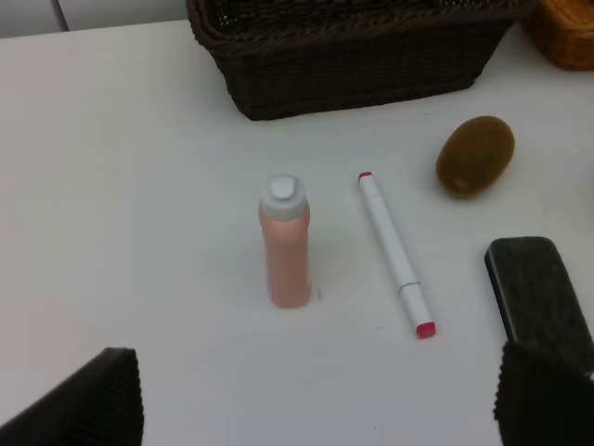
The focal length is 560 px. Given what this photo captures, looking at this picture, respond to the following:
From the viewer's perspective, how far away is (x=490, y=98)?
0.573 metres

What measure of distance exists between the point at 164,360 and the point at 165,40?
1.243 ft

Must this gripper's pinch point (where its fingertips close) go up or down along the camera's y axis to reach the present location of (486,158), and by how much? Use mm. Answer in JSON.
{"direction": "up", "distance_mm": 86}

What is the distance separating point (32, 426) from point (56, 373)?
0.350 metres

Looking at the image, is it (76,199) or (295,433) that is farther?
(76,199)

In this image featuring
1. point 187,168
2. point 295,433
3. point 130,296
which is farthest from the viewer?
point 187,168

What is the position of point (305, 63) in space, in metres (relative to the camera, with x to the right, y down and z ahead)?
(0.003, -0.143, 0.496)

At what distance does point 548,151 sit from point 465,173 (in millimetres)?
120

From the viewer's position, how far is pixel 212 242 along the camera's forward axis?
0.470 metres

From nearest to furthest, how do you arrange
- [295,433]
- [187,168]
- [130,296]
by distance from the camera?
[295,433]
[130,296]
[187,168]

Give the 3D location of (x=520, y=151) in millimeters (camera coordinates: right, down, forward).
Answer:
(204, -70, 529)

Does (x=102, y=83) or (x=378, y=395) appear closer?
(x=378, y=395)

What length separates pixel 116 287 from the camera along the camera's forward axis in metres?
0.445

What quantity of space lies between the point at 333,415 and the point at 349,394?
19mm

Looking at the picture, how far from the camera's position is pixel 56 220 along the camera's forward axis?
1.585 ft

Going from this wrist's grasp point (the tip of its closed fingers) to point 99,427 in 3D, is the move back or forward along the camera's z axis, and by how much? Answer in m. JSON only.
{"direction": "back", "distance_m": 0.022}

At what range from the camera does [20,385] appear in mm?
399

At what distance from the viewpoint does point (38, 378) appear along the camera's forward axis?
40.2 cm

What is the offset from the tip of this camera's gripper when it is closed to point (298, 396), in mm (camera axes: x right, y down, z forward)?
(-6, 88, 269)

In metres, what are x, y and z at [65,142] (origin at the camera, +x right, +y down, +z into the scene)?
(-0.224, -0.080, 0.538)

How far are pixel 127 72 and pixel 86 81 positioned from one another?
0.042m

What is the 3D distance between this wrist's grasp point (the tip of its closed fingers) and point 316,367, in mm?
290

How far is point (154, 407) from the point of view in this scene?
38.9 centimetres

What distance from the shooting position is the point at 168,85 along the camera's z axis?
0.587m

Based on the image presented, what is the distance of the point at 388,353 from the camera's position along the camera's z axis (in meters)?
0.411

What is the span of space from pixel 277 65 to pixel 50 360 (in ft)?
0.974
